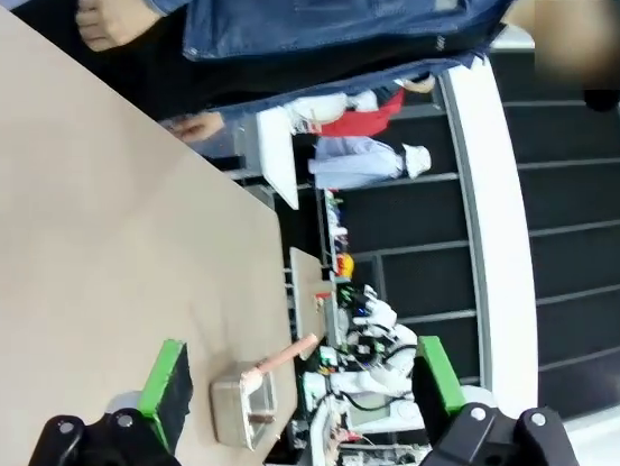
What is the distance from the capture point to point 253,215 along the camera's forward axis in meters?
0.966

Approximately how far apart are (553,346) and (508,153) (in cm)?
241.1

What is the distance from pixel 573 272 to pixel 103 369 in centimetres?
521.6

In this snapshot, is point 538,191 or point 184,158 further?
point 538,191

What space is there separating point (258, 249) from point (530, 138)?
456.1 centimetres

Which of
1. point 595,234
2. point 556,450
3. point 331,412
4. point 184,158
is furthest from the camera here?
point 595,234

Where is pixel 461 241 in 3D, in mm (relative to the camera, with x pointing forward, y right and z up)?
(4593, 1789, -105)

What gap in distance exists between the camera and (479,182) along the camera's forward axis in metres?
4.400

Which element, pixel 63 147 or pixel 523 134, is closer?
pixel 63 147

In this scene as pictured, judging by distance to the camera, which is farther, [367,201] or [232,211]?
[367,201]

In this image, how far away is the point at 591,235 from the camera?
13.852 feet

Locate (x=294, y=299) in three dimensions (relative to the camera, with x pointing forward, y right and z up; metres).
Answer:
(2.062, -0.079, -0.338)

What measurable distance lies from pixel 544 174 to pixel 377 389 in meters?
3.730

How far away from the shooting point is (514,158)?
436.8cm

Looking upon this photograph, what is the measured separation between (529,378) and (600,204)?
2.322 metres

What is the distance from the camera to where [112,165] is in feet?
1.289

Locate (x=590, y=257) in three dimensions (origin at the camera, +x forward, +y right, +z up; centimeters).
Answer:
(422.1, 348.5, -30.2)

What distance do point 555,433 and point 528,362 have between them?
507.5 cm

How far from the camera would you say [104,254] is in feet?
1.200

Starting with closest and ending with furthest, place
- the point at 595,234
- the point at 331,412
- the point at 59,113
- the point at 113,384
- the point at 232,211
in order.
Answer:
the point at 59,113
the point at 113,384
the point at 232,211
the point at 331,412
the point at 595,234

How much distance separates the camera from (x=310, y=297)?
2398 millimetres

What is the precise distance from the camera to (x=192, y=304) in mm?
554

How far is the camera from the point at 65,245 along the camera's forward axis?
0.307 metres
